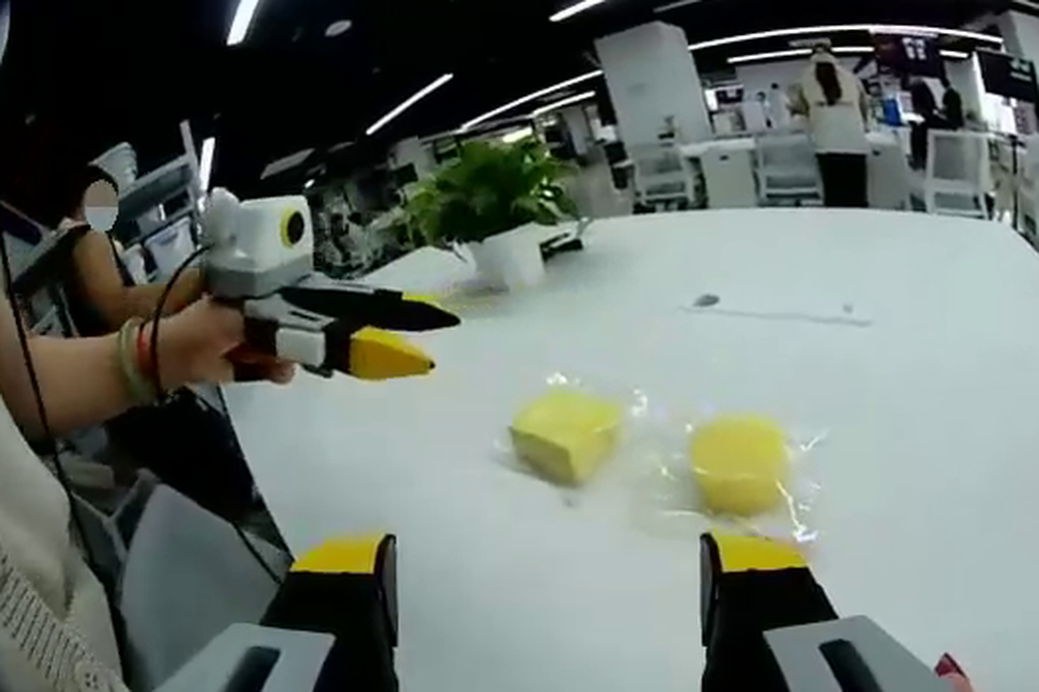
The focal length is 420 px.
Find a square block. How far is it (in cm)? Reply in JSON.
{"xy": [566, 432], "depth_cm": 35.4}
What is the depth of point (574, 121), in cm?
508.5
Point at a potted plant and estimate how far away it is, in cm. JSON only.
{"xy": [491, 206], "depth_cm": 74.7}
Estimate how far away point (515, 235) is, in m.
0.82
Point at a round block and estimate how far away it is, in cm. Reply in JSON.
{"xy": [740, 462], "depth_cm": 26.5}
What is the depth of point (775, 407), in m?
0.35
